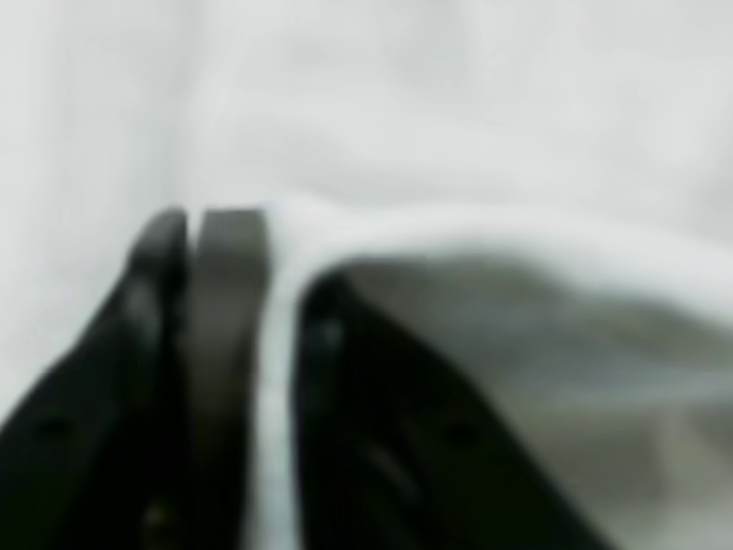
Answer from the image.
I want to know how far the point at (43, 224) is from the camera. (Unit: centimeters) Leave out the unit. 16.5
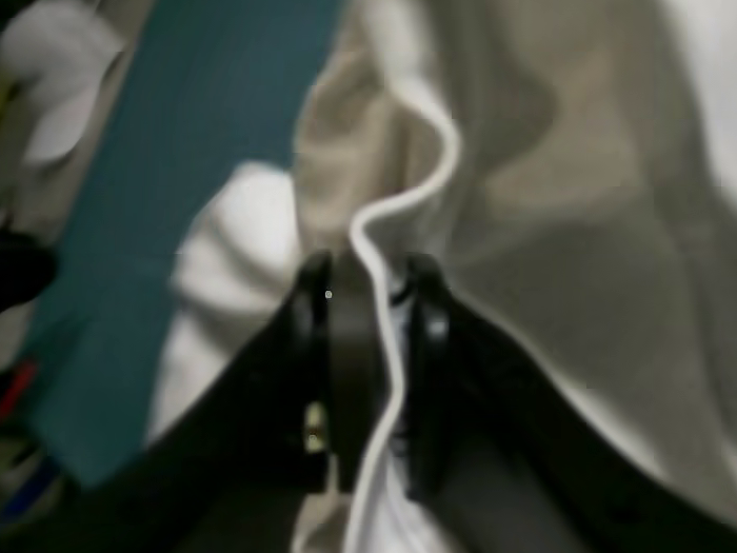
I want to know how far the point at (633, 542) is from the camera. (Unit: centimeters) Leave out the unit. 4.9
